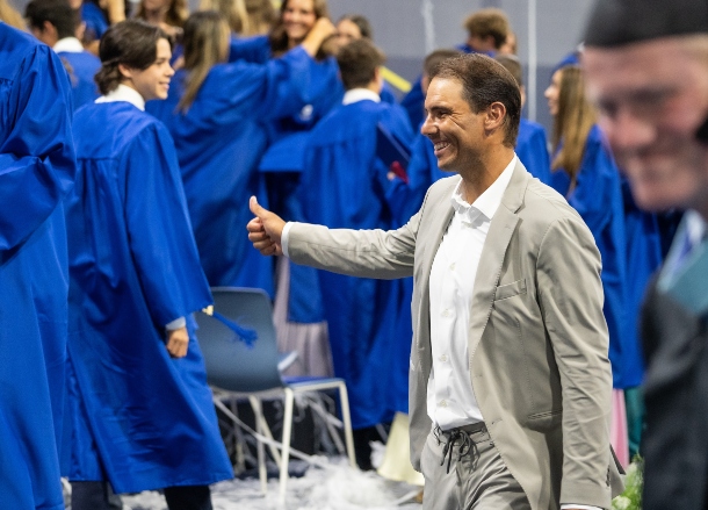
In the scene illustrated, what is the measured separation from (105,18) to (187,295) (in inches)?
206

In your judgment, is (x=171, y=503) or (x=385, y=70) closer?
(x=171, y=503)

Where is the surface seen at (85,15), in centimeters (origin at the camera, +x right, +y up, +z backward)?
(-154, 137, -1141)

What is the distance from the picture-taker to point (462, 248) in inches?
170

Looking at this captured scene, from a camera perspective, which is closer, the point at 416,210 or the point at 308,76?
the point at 416,210

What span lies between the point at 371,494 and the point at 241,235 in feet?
9.05

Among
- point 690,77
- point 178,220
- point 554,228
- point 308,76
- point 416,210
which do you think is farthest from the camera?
point 308,76

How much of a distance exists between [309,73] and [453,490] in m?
6.48

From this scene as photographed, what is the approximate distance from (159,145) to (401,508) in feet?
7.24

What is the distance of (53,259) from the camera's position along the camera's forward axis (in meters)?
5.48

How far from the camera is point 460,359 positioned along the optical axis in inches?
167

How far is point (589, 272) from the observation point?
412 cm

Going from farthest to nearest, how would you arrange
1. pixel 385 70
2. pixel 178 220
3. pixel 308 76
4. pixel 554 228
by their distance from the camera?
pixel 385 70
pixel 308 76
pixel 178 220
pixel 554 228

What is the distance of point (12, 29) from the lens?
5.24m

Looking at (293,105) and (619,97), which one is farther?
(293,105)

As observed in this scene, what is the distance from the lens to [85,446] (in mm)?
6559

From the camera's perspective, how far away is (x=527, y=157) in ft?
27.8

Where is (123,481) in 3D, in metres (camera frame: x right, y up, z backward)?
(-0.76, -0.74, -6.52)

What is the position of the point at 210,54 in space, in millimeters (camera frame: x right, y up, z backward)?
(-704, 986, -9754)

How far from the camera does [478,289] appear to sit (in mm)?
4135

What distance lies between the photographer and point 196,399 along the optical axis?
21.9ft

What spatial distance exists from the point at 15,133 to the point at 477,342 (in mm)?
1575

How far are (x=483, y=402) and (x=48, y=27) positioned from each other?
212 inches
